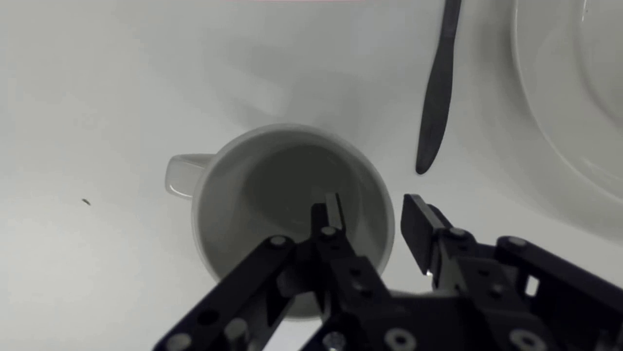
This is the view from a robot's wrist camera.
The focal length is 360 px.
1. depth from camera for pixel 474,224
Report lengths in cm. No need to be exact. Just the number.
26
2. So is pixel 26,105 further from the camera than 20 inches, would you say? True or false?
False
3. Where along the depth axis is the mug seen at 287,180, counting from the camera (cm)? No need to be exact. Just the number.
24
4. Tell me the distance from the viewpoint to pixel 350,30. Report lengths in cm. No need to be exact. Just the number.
24
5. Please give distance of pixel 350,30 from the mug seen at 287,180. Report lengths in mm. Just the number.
110
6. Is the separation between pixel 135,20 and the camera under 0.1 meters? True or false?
False
